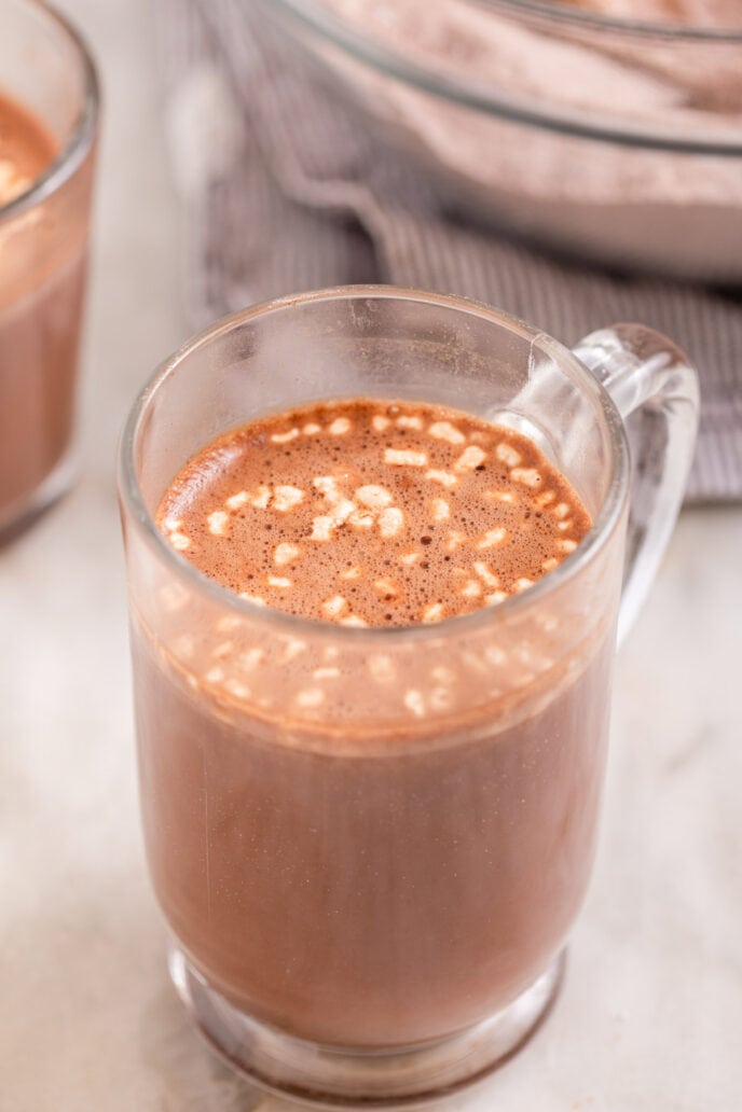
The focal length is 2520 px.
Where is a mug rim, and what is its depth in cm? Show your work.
Position in the image: (408, 630)
Edge pixels: (118, 471), (626, 480)
Span in pixels = sqrt((626 - 118)^2 + (480 - 471)^2) = 508 px
True span ≈ 7.9 cm
Distance = focal length * true span / span in pixels = 2520 * 7.9 / 508 = 39.2 cm
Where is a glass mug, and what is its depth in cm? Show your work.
Position in the image: (420, 737)
Edge pixels: (325, 1099), (458, 299)
Span in pixels = sqrt((458 - 325)^2 + (1099 - 299)^2) = 811 px
True span ≈ 13.3 cm
Distance = focal length * true span / span in pixels = 2520 * 13.3 / 811 = 41.3 cm
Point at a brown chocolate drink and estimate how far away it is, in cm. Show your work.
Position in the image: (369, 746)
Edge pixels: (369, 404), (369, 1044)
Span in pixels = 1044 - 404 = 640 px
True span ≈ 10.5 cm
Distance = focal length * true span / span in pixels = 2520 * 10.5 / 640 = 41.3 cm
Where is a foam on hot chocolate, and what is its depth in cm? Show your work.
Position in the image: (374, 513)
Edge pixels: (161, 510), (588, 516)
Span in pixels = sqrt((588 - 161)^2 + (516 - 510)^2) = 427 px
True span ≈ 7.2 cm
Distance = focal length * true span / span in pixels = 2520 * 7.2 / 427 = 42.5 cm
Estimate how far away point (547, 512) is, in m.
0.426
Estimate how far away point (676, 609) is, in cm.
55.0
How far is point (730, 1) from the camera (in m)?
0.561
